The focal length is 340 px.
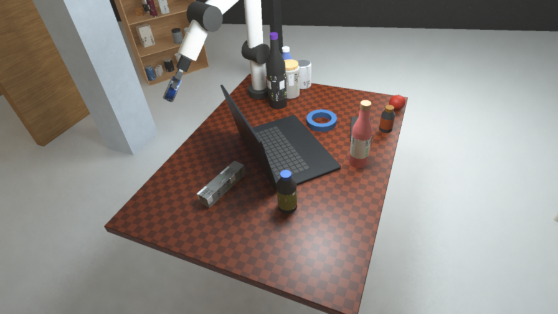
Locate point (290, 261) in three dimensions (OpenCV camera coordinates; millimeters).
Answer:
(30, 268, 863)

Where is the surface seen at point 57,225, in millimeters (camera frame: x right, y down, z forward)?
(-1169, 363, 1776)

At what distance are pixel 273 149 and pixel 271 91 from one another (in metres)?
0.289

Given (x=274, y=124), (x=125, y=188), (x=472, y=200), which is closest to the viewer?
(x=274, y=124)

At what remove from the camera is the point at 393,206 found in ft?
5.737

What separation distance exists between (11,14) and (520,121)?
126.81 inches

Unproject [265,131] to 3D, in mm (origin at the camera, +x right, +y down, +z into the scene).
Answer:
(-50, -95, 1261)

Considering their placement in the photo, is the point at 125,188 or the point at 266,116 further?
the point at 125,188

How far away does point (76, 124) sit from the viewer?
2483mm

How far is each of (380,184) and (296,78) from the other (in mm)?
588

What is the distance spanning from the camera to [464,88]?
256.1 cm

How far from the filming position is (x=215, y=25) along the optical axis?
43.02 inches

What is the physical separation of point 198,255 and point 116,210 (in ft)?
3.800

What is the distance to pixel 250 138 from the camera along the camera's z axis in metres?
1.032

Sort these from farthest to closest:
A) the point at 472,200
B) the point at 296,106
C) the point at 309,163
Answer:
the point at 472,200 > the point at 296,106 > the point at 309,163

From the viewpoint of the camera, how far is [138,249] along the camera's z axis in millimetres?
1637

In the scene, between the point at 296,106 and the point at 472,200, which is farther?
the point at 472,200

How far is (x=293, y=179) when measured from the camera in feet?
3.045

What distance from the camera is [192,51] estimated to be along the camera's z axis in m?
1.097

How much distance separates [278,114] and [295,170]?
13.81 inches

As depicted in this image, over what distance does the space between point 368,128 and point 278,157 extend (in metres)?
0.317

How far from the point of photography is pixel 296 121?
130.0cm
